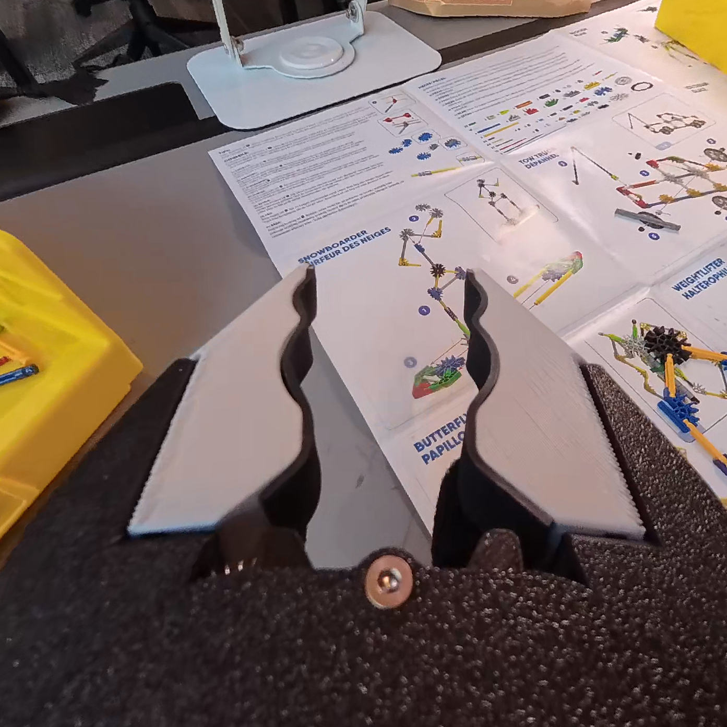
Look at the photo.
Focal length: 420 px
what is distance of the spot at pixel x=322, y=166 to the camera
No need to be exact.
31 cm
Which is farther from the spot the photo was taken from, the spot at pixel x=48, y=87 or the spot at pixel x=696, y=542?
The spot at pixel x=48, y=87
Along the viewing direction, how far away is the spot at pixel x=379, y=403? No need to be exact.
22 cm
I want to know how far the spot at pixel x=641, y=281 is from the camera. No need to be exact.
24 cm
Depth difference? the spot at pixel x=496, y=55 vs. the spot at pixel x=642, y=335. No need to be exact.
16 cm
